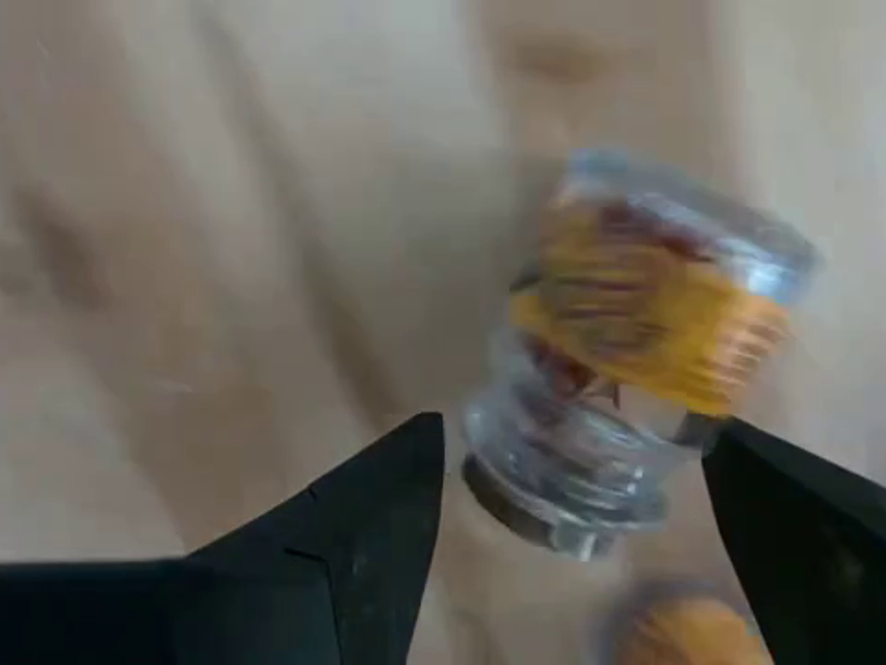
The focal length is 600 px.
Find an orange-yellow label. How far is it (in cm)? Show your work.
Location: (634, 305)
Opposite edges: (543, 253), (752, 374)
Size in pixels = sqrt((752 - 543)**2 + (374 - 253)**2) = 241 px
Actual size ~ 3.9 cm
Distance from the camera = focal length * actual size / size in pixels = 600 * 3.9 / 241 = 9.7 cm
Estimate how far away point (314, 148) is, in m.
0.107
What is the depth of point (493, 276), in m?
0.119
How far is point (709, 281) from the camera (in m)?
0.088
